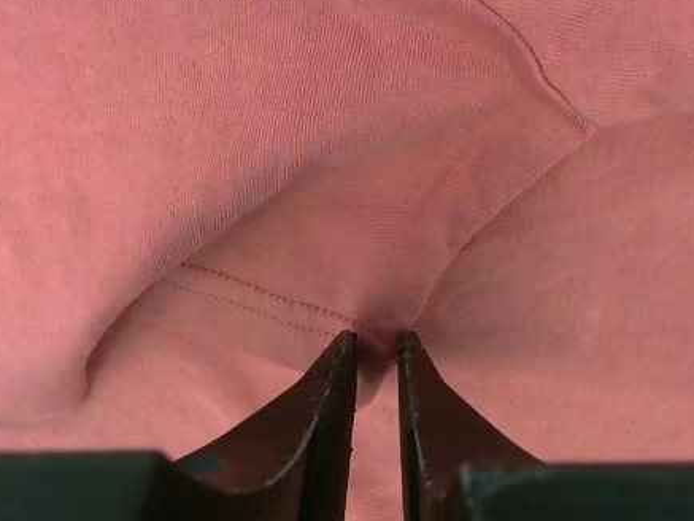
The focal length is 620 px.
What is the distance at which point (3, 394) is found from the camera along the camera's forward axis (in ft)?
0.588

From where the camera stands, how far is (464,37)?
4.39 inches

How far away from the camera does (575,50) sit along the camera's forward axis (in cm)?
10.6

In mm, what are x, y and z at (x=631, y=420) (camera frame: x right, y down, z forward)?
(70, 39, 146)

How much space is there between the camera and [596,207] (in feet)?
0.401

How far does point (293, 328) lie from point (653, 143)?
0.304 ft

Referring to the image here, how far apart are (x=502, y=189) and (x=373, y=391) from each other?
0.215ft

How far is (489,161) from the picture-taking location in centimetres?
12.2

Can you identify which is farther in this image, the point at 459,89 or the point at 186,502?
the point at 459,89

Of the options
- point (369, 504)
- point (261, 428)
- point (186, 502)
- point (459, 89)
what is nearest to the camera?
point (186, 502)

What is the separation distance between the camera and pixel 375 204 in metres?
0.134

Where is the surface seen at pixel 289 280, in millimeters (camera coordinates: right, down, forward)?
(-13, 5, 149)

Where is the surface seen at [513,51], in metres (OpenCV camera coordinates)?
(0.030, -0.038, 0.110)

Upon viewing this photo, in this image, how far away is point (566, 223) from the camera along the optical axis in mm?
125

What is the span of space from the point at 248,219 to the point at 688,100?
0.309 feet

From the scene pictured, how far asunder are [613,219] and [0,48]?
0.135 meters

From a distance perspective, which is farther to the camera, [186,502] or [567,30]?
[567,30]

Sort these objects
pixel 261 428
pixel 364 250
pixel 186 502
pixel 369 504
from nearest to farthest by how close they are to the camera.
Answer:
1. pixel 186 502
2. pixel 261 428
3. pixel 364 250
4. pixel 369 504

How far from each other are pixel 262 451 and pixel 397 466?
0.099 meters

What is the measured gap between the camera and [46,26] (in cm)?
13.4

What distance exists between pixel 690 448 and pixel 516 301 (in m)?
0.061

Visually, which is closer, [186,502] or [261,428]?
[186,502]

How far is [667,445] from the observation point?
146 millimetres
